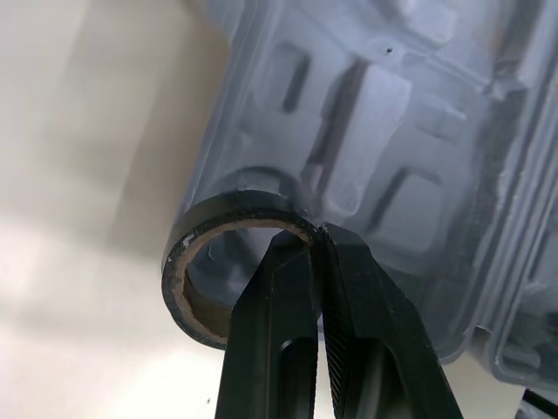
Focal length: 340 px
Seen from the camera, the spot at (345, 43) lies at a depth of 0.121 m.
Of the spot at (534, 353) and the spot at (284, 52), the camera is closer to the spot at (284, 52).
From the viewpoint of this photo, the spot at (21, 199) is 0.107 m away.
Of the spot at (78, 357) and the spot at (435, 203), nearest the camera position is the spot at (78, 357).
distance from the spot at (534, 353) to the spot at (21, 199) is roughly 0.221 m
